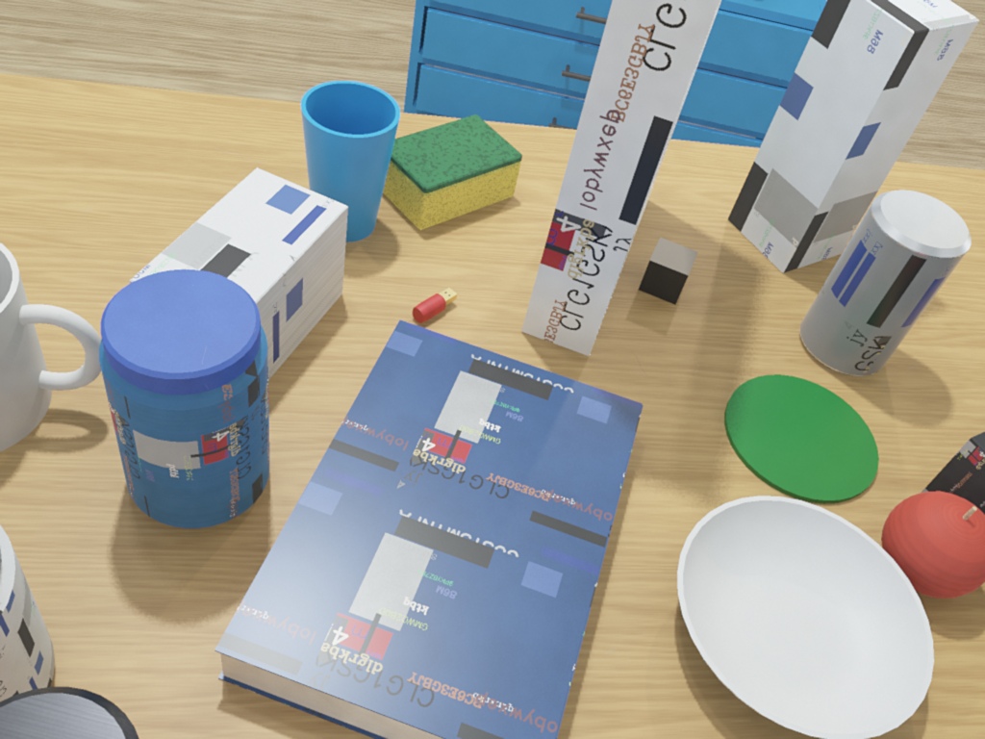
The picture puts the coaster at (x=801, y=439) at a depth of 61 cm.
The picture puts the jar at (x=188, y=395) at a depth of 42 cm.
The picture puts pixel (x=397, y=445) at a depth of 52 cm.
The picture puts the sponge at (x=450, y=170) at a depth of 68 cm.
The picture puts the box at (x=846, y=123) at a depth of 64 cm.
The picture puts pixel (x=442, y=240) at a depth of 69 cm.
